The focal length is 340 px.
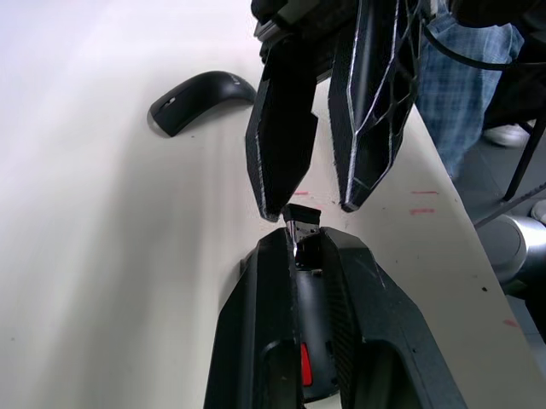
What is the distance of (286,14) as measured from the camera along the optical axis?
126 millimetres

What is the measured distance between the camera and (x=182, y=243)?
0.250 meters

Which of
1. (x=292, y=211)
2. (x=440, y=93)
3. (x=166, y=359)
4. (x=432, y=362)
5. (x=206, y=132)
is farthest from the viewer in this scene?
(x=440, y=93)

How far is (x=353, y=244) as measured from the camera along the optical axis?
0.079 m

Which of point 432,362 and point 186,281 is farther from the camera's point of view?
point 186,281

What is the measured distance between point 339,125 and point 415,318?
0.055 m

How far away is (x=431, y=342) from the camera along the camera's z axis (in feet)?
0.202

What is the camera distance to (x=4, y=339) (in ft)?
0.686

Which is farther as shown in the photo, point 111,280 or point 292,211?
point 111,280

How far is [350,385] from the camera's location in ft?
0.210

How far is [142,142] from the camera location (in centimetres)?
32.3

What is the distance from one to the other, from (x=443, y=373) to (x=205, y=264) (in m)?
0.197

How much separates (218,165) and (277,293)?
244 mm

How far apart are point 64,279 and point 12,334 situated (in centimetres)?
4.2

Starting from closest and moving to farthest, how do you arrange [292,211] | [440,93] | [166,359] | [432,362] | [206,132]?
[432,362] < [292,211] < [166,359] < [206,132] < [440,93]

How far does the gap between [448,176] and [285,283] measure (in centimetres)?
26.8

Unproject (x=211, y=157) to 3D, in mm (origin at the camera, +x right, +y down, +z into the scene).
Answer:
(-57, -44, 308)

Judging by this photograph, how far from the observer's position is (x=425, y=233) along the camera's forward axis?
0.255 metres

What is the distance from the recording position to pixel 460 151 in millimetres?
827

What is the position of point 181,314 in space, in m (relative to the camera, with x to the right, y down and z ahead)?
(-0.060, 0.070, 0.216)

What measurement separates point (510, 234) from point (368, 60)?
38.4 cm

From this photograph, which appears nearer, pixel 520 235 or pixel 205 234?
pixel 205 234

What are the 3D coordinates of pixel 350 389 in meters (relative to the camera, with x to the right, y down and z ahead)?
(0.015, 0.035, 0.064)
